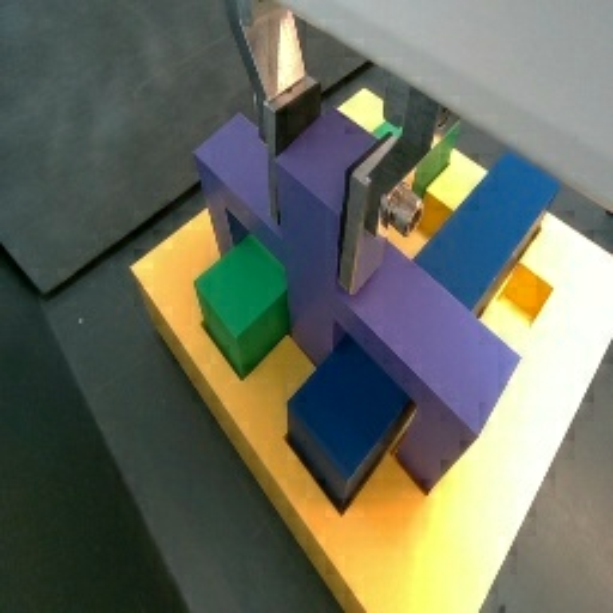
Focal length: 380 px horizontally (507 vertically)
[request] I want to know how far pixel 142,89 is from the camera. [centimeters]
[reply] I'd estimate 31.8 centimeters.
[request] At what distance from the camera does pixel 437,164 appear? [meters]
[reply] That's 0.263 meters.
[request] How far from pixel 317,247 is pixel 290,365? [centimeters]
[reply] Straight line: 7.8 centimeters.
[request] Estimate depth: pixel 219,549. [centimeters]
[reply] I'd estimate 21.1 centimeters.
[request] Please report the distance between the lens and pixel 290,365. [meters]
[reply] It's about 0.206 meters away.
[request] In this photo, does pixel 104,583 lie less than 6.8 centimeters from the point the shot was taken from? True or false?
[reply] False.
